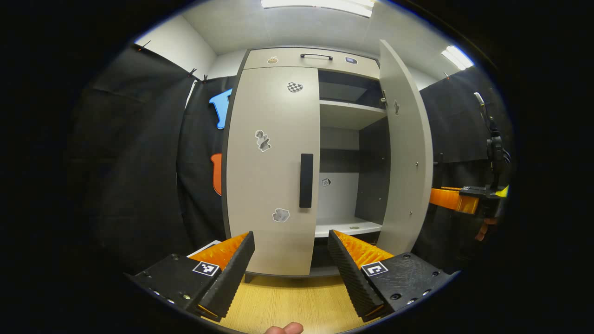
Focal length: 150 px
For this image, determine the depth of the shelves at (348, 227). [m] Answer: It's about 0.457m away.
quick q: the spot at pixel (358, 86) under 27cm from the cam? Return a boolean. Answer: False
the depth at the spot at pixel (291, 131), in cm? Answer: Roughly 35.8cm.
